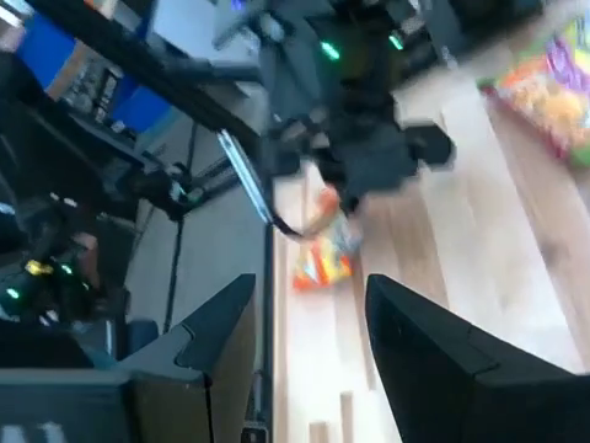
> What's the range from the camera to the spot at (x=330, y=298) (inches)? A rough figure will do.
19
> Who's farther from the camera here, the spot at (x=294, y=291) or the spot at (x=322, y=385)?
spot at (x=294, y=291)
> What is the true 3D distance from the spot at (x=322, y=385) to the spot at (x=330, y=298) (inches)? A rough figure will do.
4
